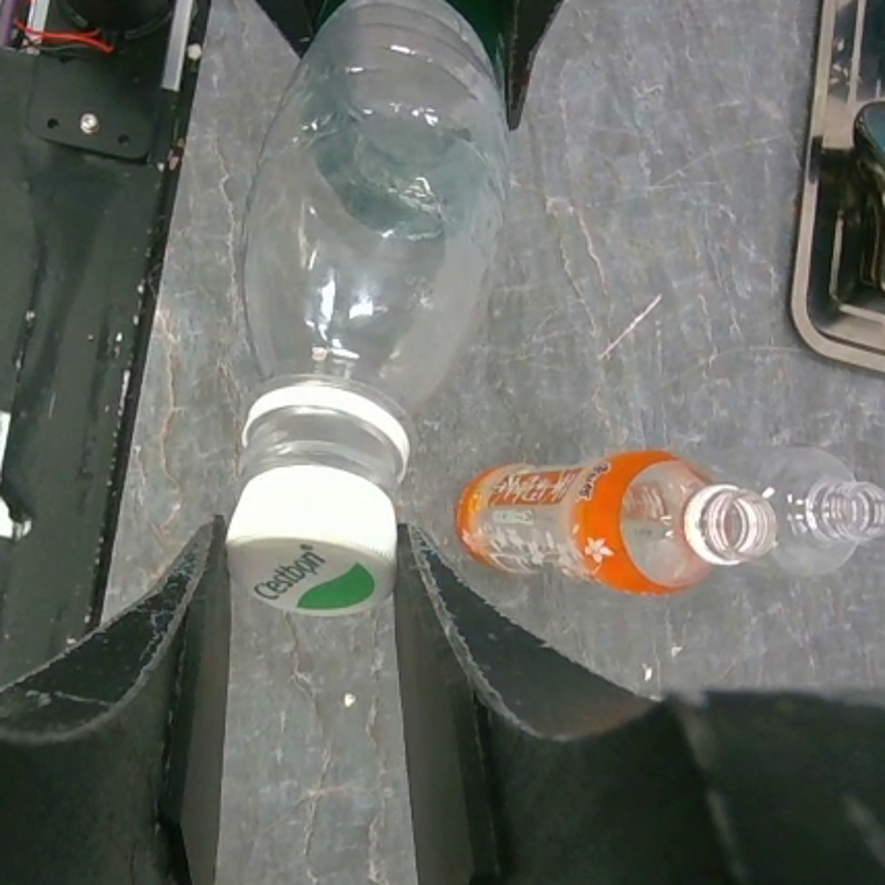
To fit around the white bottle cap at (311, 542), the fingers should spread 28 millimetres.
